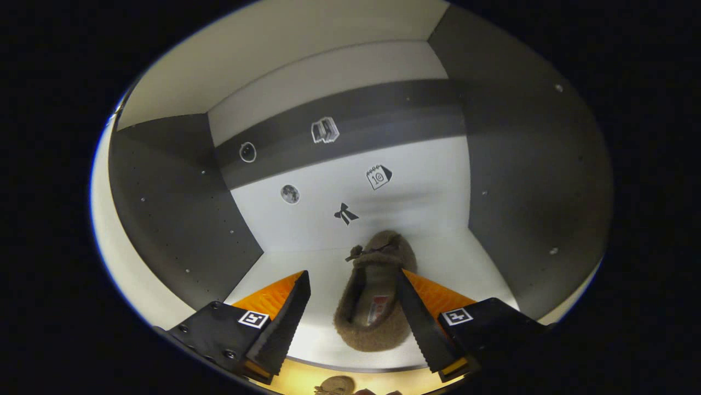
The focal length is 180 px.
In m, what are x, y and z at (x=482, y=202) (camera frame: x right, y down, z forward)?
(0.216, 0.003, 0.230)

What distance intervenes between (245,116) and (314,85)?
0.151 m

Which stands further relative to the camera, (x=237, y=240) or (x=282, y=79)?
(x=237, y=240)

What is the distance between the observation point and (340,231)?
34.1cm

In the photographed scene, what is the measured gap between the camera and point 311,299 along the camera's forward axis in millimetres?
234

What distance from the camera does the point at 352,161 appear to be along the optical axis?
27.8 centimetres

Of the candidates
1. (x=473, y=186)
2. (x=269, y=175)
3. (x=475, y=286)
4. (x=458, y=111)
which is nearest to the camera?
(x=475, y=286)

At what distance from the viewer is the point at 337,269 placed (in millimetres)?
302

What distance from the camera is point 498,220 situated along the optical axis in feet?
0.601

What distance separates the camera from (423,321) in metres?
0.070

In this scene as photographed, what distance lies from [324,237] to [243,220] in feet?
0.689

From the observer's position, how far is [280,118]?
10.16 inches

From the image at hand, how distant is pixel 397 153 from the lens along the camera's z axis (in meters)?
0.264

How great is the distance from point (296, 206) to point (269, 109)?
0.716 feet

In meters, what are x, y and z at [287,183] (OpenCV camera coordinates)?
(-0.119, -0.038, 0.310)

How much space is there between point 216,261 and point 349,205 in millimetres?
304

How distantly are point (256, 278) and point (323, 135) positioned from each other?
0.353m

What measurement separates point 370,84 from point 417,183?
20.4 cm

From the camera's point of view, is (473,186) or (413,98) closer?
(413,98)

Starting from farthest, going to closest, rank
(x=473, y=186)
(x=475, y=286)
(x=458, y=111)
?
1. (x=473, y=186)
2. (x=458, y=111)
3. (x=475, y=286)

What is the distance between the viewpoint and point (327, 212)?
32.5cm

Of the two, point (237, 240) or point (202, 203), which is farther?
point (237, 240)

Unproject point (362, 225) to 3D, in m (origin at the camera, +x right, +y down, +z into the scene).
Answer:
(0.022, 0.052, 0.328)
